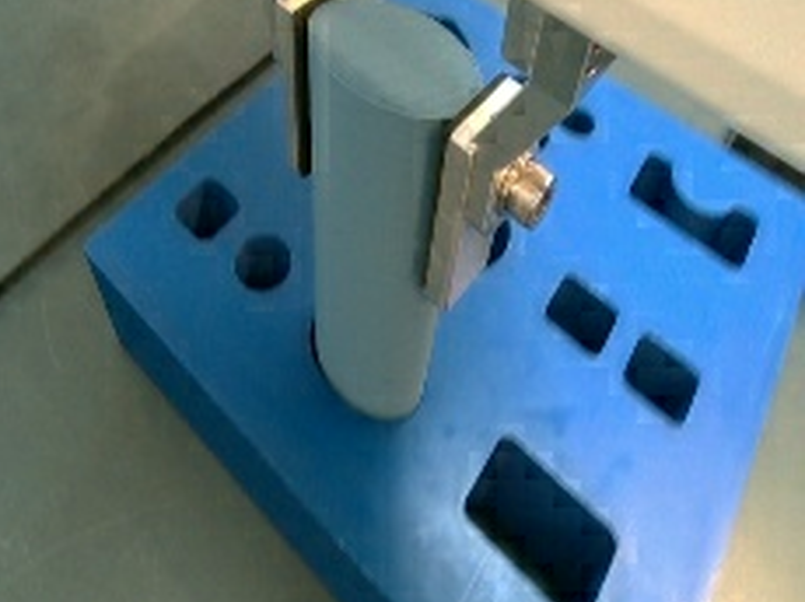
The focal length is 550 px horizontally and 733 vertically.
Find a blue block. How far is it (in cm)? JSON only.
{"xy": [624, 355], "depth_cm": 20.4}
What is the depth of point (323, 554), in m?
0.188
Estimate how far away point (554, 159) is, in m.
0.253
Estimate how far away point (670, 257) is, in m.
0.228
